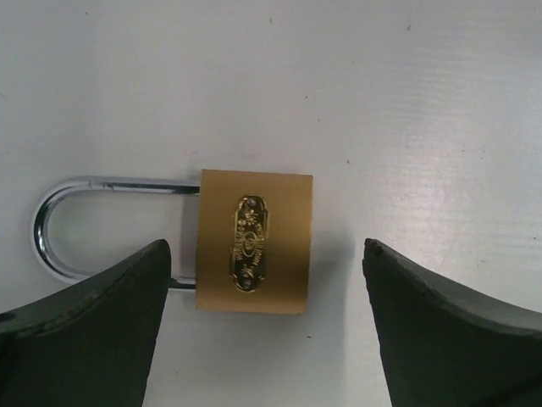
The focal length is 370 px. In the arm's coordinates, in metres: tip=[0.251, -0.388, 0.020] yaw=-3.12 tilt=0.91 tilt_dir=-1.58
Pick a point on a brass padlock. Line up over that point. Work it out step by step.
Brass padlock: at (257, 203)
Going straight down, the gripper lands at: (266, 248)
Error right in the image ≈ -0.004 m
Error up in the image ≈ 0.018 m
Image right, in the arm's axes = (cos(yaw), sin(yaw)) = (cos(-3.12), sin(-3.12)) = (-1.000, -0.022)
Image up, in the arm's axes = (-sin(yaw), cos(yaw)) = (0.022, -1.000)
Move = error right × image right + error up × image up = -0.004 × (-1.000, -0.022) + 0.018 × (0.022, -1.000) = (0.004, -0.018) m
Goal = tip + move = (0.251, -0.388) + (0.004, -0.018) = (0.255, -0.406) m
Distance to move = √(0.004² + (-0.018)²) = 0.018 m
Lined up to begin with (within 0.02 m)? 0.018 < 0.02, so yes
